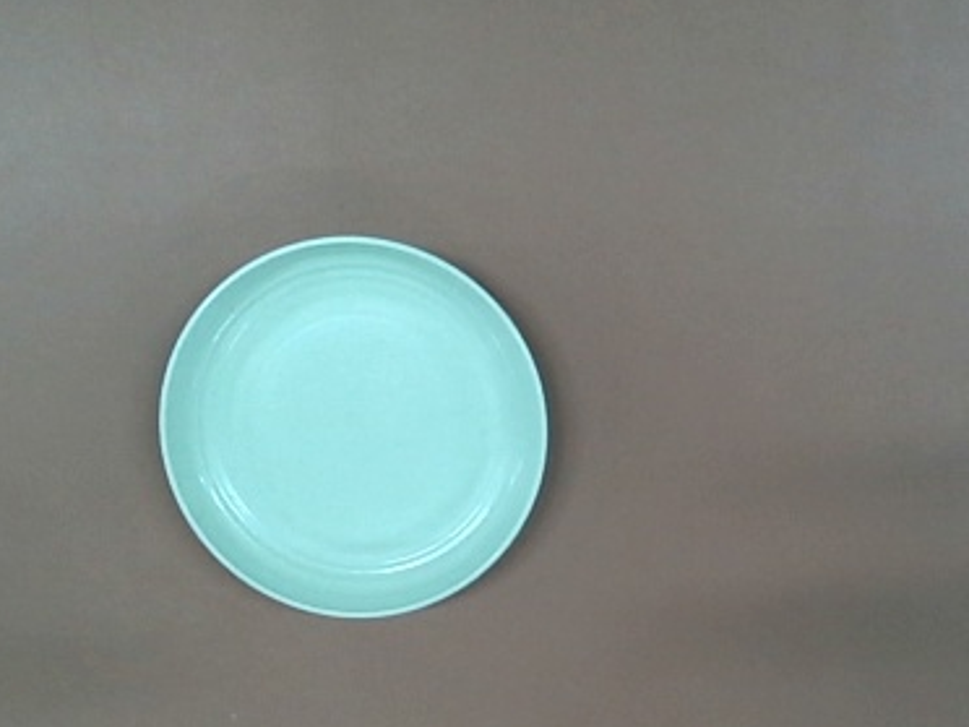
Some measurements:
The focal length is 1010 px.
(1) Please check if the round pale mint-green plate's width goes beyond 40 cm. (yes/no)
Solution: no
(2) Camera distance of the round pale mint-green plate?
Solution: That's 53.4 cm.
